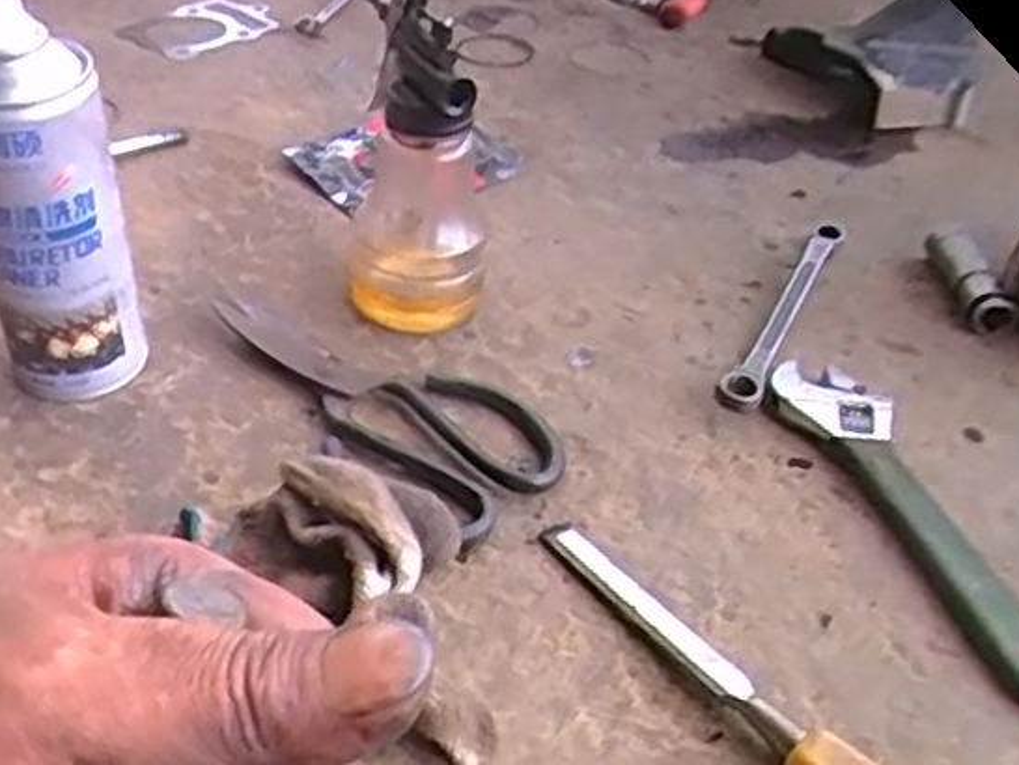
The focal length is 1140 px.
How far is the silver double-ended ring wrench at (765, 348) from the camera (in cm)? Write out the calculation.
Opposite edges: (843, 228), (729, 407)
True size across the line of sight ≈ 11.5 cm
Size in pixels = sqrt((843 - 729)^2 + (407 - 228)^2) = 212 px
Distance = focal length * true size / size in pixels = 1140 * 11.5 / 212 = 61.8 cm
